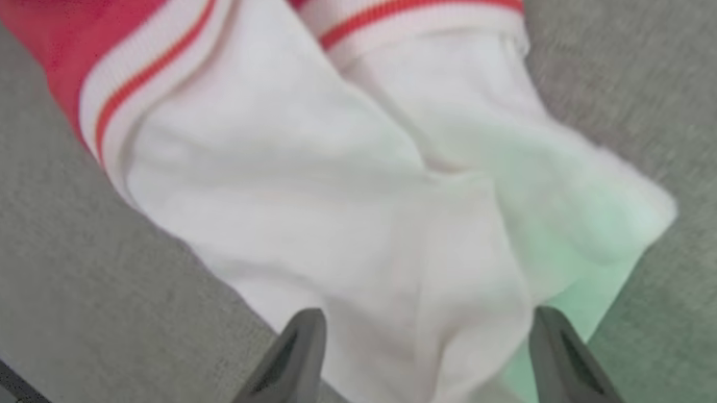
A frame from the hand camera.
Q: Which of these two is further from the camera: the point at (439, 183), the point at (97, 346)? Tell me briefly.
A: The point at (97, 346), by depth.
Q: In this image, is the point at (530, 64) over 3 inches away from the camera?
A: Yes
Q: Report the depth value at the point at (447, 161). (in inches) A rough figure will do. Tell me briefly.
A: About 4 inches from the camera.
Q: How far is the point at (129, 105) from where the picture was taken? (in inches) A rough figure will do. Tell me briefly.
A: The camera is 4 inches from the point at (129, 105).
Q: Guess how far the point at (657, 316) is from the lens. (in inches) A rough figure will do. Tell me briefly.
A: Roughly 4 inches from the viewpoint.
